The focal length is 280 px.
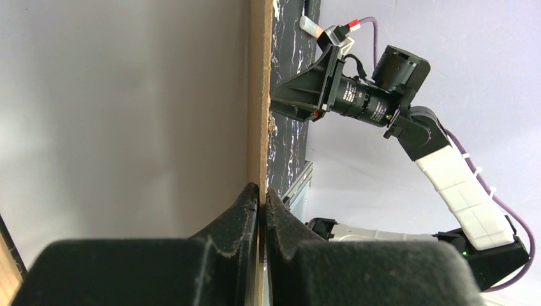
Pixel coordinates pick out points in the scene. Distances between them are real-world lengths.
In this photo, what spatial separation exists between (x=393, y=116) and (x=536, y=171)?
444 millimetres

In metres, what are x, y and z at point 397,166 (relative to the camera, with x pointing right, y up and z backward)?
(0.355, -0.028, -0.741)

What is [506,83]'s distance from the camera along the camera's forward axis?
56.7 cm

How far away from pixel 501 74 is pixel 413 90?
0.318 meters

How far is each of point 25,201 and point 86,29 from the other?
12.1 cm

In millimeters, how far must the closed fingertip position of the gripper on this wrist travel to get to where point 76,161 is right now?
142

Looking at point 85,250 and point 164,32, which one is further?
point 164,32

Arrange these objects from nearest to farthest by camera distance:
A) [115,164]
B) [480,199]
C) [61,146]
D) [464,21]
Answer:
[61,146] → [115,164] → [480,199] → [464,21]

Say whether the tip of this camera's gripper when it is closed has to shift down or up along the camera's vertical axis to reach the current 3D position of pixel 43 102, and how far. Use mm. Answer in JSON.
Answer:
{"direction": "up", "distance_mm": 51}

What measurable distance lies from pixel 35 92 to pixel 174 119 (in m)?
0.119

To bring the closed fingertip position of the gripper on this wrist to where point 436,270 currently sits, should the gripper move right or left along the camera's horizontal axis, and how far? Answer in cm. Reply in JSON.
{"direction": "right", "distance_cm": 2.2}

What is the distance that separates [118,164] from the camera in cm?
22.8

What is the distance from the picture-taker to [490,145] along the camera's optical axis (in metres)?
0.623

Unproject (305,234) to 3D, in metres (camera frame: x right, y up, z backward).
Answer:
(0.012, -0.023, -0.082)

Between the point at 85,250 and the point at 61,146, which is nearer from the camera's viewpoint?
the point at 85,250

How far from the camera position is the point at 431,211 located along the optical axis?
0.747m

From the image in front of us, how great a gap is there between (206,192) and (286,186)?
0.360 m

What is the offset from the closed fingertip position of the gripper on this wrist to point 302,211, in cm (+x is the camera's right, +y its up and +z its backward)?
(12.1, -16.5, -75.1)

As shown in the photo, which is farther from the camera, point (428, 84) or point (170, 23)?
point (428, 84)

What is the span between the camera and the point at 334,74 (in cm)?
40.2

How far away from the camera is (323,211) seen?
910mm

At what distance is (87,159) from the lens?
0.203 meters

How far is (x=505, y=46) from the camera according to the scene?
545 mm

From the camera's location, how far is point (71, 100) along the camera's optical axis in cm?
18.6

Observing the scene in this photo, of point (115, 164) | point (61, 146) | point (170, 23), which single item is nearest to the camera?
point (61, 146)

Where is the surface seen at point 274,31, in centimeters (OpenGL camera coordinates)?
(1.5, 20.2, -44.7)

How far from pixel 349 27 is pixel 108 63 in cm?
37.3
